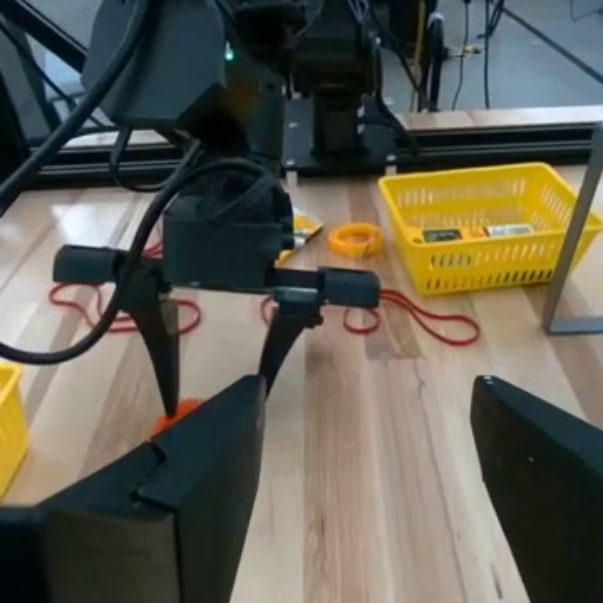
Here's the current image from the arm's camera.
Query: Please say whether the yellow basket at <486, 201> lies to the right of the robot's hand.
Options: Yes | No
Result: Yes
Query: how far do I still have to push forward to be even with the yellow basket at <486, 201>
Options: 41 centimeters | 26 centimeters
Result: 41 centimeters
